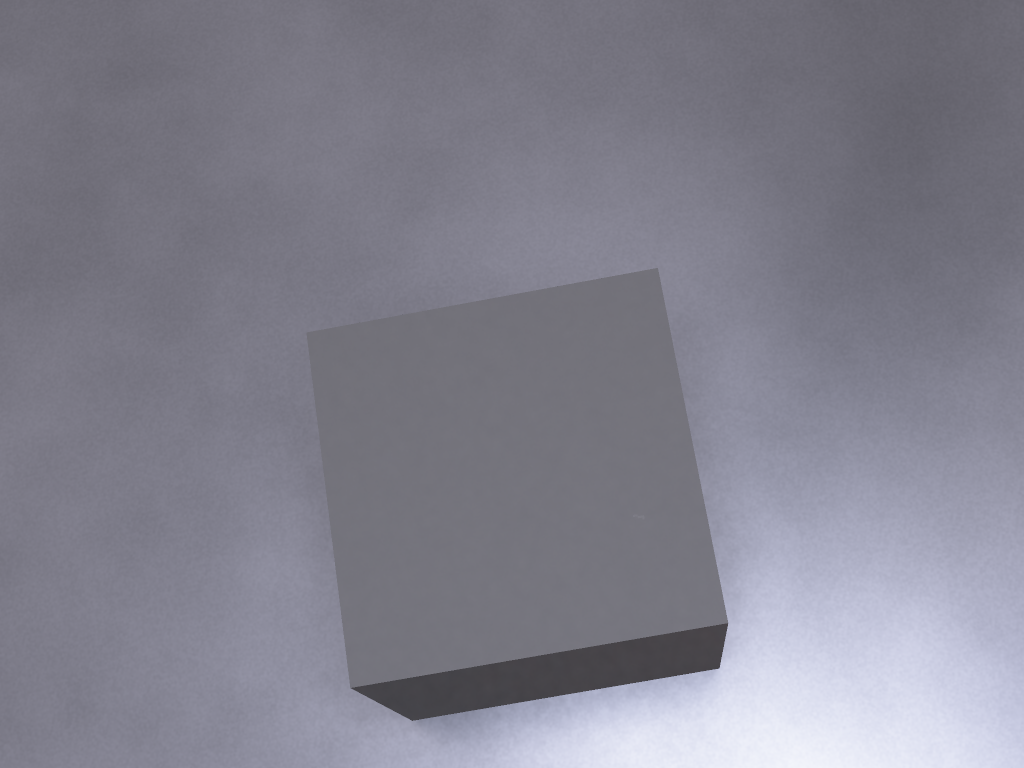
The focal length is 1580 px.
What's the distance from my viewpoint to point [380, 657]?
The depth is 25.3 cm.
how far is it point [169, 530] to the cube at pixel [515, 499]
9.9 cm
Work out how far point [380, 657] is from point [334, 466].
Estimated: 3.3 cm.
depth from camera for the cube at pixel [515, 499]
It's about 25.8 cm away.
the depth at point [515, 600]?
Close to 25.4 cm.
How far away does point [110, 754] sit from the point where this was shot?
31.4 cm from the camera.
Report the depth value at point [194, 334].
Around 33.9 cm.
